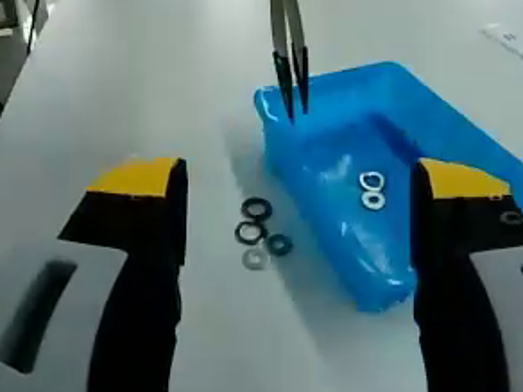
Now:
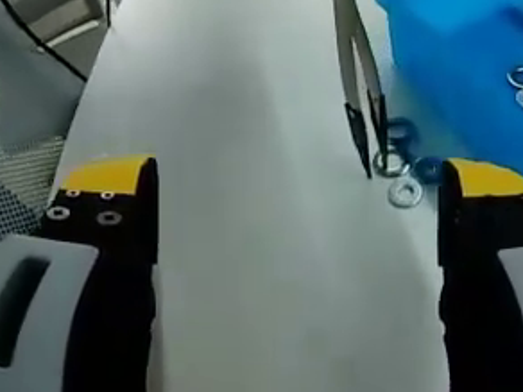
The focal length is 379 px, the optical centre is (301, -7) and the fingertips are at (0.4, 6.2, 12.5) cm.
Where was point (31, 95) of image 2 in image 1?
out of view
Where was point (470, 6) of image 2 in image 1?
[339, 113]
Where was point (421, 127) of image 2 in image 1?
[276, 209]
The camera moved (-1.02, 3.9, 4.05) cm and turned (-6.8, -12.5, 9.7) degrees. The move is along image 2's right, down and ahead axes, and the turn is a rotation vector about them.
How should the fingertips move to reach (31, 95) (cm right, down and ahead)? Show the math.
Match in image 1: out of view, so can't triangulate
Depth ≈ 23.6 cm
Right of the camera ≈ -21.4 cm
Down from the camera ≈ 8.1 cm
From the fingertips = (right, down, depth) - fingertips = (-21.4, 8.1, 23.6) - (0.4, 6.2, 12.5) = (-21.8, 1.9, 11.1) cm
Is that point where the fingertips would close? no
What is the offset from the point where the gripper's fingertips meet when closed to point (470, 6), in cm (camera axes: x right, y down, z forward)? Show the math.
Match in image 1: (339, 113)
Lens distortion: too large to triangulate
Depth ≈ 24.2 cm
Right of the camera ≈ 11.6 cm
Down from the camera ≈ 0.9 cm
From the fingertips = (right, down, depth) - fingertips = (11.6, 0.9, 24.2) - (0.4, 6.2, 12.5) = (11.2, -5.3, 11.7) cm
Is that point where the fingertips would close? no
